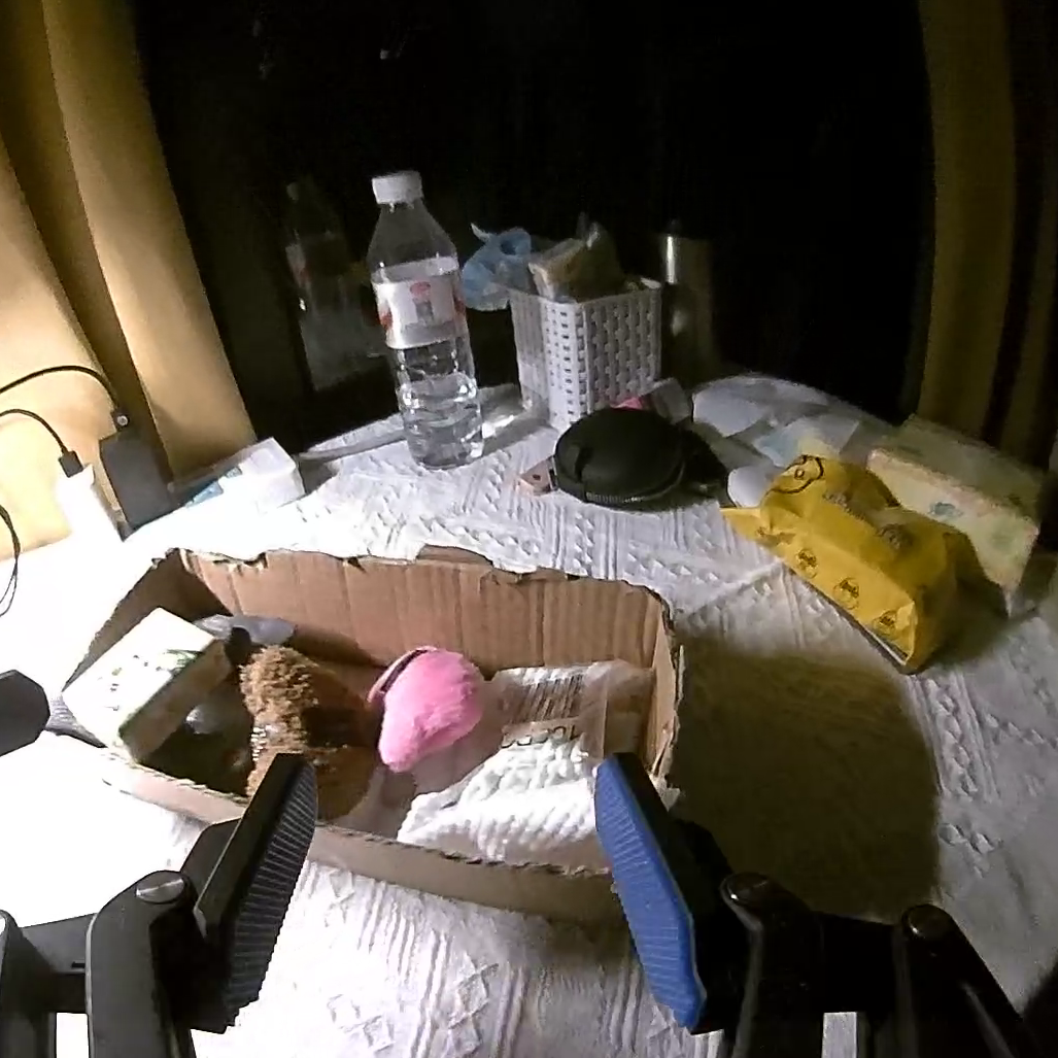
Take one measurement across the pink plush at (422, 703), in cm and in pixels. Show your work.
Real size ≈ 4.6 cm
Opposite edges: (380, 731), (477, 669)
Size in the image = √((477 − 380)² + (731 − 669)²) = 115 px
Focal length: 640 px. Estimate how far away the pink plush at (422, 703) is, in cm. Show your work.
Depth = focal length × real size / size in the image = 640 × 4.6 / 115 = 25.6 cm
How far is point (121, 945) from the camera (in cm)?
6.2
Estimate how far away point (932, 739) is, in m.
0.244
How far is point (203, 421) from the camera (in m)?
0.461
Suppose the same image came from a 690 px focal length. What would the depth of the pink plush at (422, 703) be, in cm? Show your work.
Depth = focal length × real size / size in the image = 690 × 4.6 / 115 = 27.6 cm
